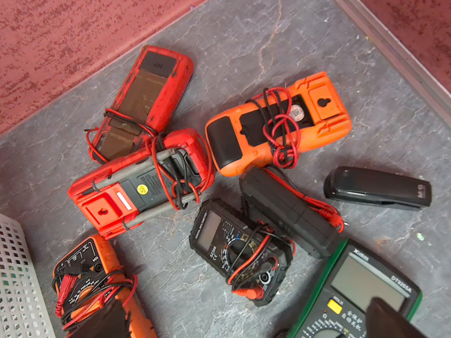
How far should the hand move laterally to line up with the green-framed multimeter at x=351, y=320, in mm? Estimate: 107 millimeters to the right.
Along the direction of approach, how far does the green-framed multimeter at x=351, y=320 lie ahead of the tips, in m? About 0.097 meters, forward only.
